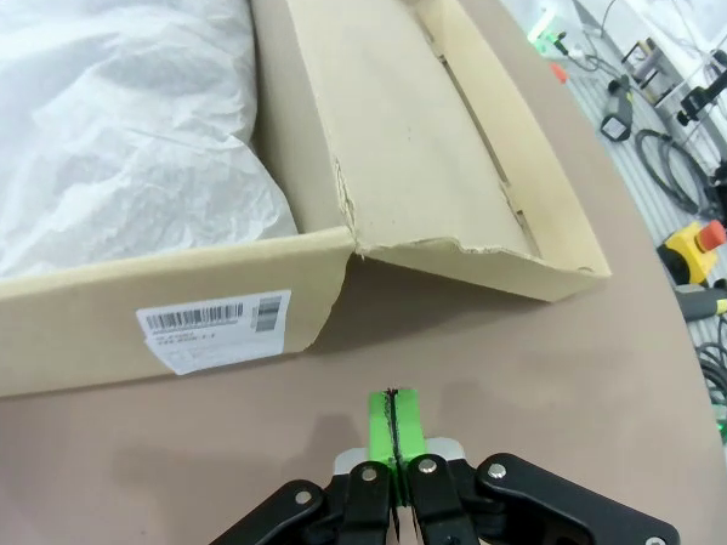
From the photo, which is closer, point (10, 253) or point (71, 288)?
point (71, 288)

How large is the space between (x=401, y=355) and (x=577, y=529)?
0.169 meters

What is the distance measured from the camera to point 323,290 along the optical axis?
5.78 inches

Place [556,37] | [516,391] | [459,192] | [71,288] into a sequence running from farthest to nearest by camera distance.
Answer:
[556,37] → [516,391] → [459,192] → [71,288]

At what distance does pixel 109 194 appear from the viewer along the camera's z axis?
0.430 ft

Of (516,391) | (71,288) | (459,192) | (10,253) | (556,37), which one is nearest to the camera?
(71,288)

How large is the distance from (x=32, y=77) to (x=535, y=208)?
318mm

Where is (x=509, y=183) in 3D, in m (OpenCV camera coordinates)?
(0.110, -0.067, 0.317)

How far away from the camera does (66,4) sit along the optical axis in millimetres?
163

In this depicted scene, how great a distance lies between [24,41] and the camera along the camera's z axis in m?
0.147

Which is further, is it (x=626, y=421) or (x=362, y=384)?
(x=626, y=421)

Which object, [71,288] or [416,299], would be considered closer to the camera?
[71,288]

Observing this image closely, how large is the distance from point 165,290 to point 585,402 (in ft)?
0.873

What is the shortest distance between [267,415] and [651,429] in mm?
276

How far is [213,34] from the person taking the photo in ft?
0.682

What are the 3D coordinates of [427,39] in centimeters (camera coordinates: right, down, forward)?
(6.0, -21.9, 37.3)

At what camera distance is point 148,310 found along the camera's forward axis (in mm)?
124

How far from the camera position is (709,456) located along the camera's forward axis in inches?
10.79

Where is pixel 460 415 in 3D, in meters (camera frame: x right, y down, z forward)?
(0.055, 0.081, 0.238)

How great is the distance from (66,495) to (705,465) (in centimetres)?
45.7

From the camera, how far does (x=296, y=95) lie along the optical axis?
0.167m

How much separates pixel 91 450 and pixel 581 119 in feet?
1.624

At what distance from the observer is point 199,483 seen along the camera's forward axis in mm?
187
